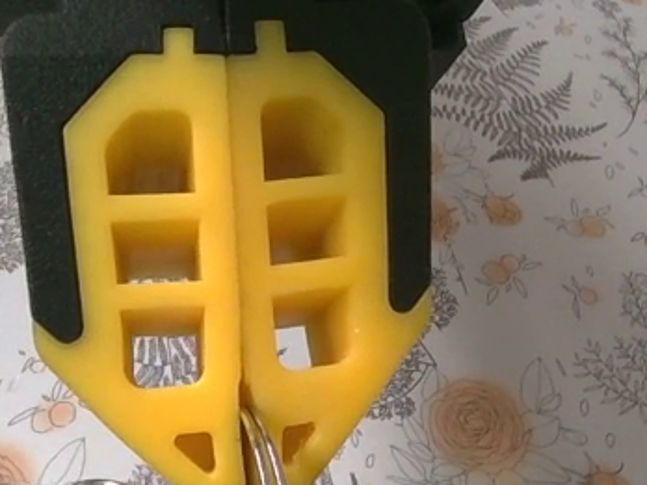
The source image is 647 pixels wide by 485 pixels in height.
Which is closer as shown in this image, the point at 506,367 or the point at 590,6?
the point at 506,367

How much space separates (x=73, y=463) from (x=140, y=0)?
0.227 meters

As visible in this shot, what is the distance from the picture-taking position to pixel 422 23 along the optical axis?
3.68 inches

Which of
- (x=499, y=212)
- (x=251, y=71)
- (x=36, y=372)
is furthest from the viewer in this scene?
(x=499, y=212)

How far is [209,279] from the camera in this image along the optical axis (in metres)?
0.089

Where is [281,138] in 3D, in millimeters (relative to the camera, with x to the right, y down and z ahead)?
(-6, -14, 96)

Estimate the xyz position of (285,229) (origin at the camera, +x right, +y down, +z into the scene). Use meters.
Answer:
(-0.005, -0.002, 0.096)

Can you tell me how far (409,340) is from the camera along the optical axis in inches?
3.90

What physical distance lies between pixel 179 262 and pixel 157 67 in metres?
0.027

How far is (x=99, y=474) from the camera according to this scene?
26.7cm

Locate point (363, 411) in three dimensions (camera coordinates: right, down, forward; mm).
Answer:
(5, 23, 100)

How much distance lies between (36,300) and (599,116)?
0.390 metres

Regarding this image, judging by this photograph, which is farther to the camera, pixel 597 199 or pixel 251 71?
pixel 597 199

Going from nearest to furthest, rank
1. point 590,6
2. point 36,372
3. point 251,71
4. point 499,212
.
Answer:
point 251,71 < point 36,372 < point 499,212 < point 590,6

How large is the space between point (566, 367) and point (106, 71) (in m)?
0.276

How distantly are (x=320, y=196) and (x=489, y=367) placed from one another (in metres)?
0.239

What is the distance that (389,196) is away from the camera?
0.095 m

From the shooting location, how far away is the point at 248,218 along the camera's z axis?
0.295 ft

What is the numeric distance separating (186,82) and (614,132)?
0.371 m

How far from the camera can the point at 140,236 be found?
90 millimetres

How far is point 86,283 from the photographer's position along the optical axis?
3.41 inches

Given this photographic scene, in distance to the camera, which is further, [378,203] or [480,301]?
[480,301]

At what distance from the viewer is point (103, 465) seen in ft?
0.883
